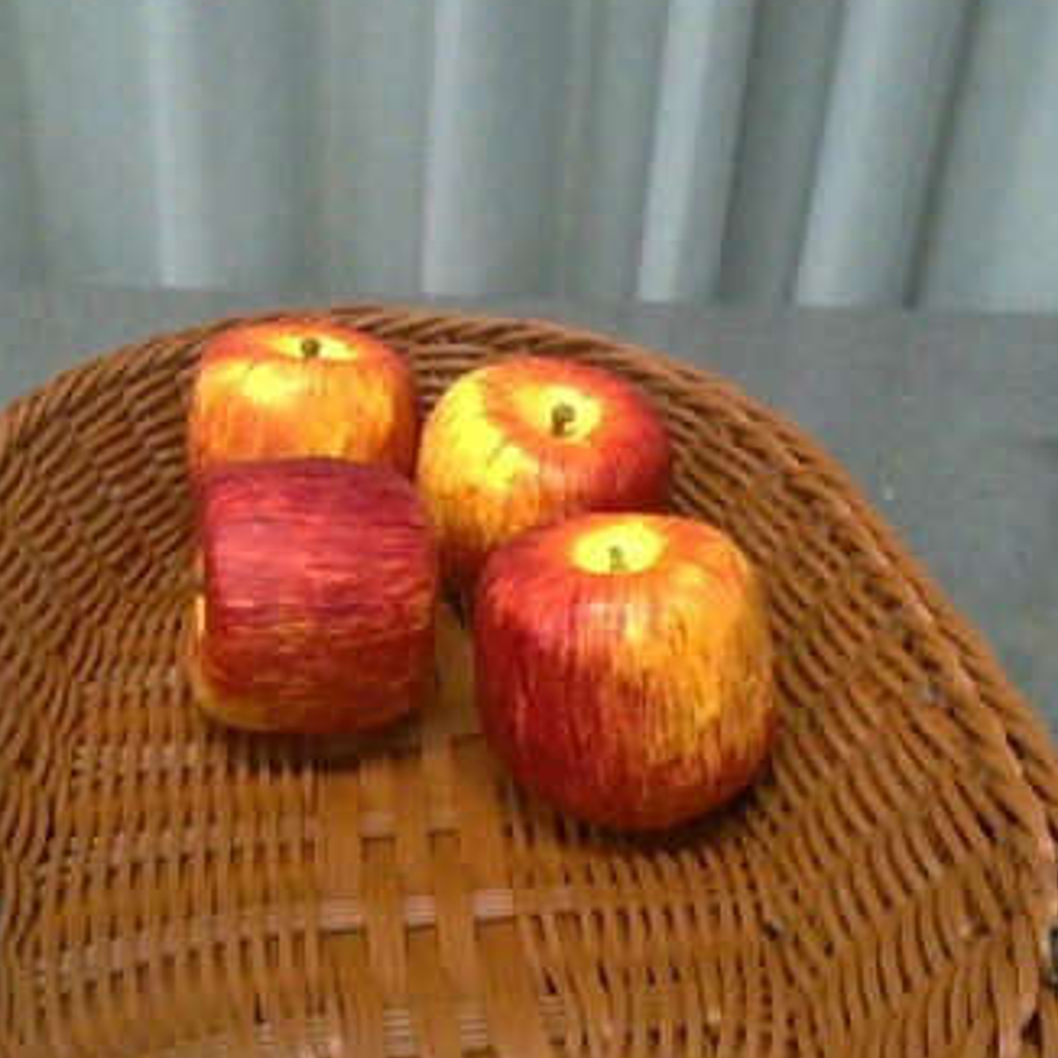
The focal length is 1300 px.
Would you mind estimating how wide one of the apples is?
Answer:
I'd say 6.3 cm.
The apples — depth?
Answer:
26.2 cm or so.
